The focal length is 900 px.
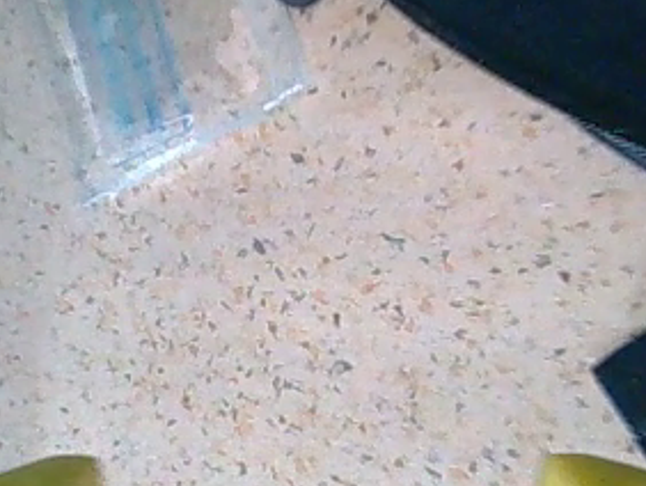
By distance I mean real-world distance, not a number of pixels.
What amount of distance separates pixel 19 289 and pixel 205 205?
0.084 metres

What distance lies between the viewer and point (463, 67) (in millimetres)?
205

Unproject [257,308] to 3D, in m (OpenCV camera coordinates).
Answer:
(-0.017, 0.017, 0.241)

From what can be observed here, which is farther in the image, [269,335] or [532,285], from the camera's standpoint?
[269,335]

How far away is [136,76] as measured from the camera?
0.850 ft

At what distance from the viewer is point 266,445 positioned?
0.242m

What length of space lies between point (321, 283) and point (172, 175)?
57mm

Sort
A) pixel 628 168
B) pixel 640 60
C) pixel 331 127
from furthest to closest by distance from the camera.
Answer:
pixel 331 127 > pixel 628 168 > pixel 640 60

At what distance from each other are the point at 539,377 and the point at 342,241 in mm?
58

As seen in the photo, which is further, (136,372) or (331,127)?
(136,372)

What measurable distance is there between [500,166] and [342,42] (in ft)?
0.170

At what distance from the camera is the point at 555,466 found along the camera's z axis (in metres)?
0.089

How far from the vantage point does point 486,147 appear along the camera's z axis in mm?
203

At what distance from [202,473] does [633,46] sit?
6.64 inches

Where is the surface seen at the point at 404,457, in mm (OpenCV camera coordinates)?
(19, 51, 220)

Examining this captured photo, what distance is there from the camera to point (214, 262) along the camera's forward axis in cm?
24.8

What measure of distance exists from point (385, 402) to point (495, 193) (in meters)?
0.058

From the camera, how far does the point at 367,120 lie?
0.219 m

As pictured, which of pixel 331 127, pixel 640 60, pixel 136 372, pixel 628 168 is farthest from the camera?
pixel 136 372

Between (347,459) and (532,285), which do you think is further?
(347,459)

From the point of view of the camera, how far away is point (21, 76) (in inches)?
11.28

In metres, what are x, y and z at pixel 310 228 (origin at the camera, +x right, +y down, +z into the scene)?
(-0.003, -0.004, 0.230)

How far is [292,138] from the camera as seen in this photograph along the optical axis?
0.232 meters
